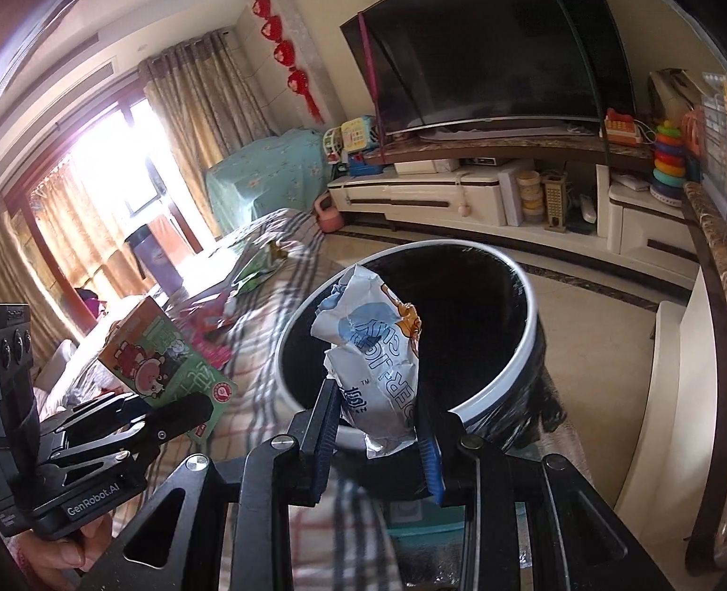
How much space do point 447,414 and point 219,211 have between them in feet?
8.09

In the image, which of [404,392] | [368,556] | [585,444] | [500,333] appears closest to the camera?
[404,392]

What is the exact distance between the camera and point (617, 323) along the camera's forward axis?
1.959ft

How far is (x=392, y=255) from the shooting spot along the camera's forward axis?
0.29m

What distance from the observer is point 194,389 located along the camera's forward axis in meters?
0.14

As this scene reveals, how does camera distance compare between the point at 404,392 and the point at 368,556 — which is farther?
the point at 368,556

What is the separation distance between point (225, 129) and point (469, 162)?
86.22 inches

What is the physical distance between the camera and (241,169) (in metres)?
1.87

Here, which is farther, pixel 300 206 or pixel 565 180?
pixel 300 206

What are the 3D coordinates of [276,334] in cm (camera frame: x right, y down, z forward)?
(-8.9, 3.9, 28.5)

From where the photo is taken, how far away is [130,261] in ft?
9.28

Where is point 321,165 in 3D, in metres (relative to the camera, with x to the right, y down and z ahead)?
(-0.277, -0.849, 1.746)

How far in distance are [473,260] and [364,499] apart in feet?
0.70

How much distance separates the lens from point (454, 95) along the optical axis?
3.180ft

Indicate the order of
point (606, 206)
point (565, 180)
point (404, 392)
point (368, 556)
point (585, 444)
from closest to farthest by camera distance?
point (404, 392) → point (368, 556) → point (585, 444) → point (606, 206) → point (565, 180)

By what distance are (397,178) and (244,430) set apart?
1321mm

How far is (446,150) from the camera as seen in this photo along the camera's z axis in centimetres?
100.5

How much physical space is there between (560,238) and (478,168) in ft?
1.42

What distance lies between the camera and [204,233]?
7.730 ft

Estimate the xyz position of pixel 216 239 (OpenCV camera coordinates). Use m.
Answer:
(-1.337, -0.519, 2.366)

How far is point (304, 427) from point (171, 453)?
24.2 centimetres

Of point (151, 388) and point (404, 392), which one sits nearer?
point (404, 392)

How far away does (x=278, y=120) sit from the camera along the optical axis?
231.2cm
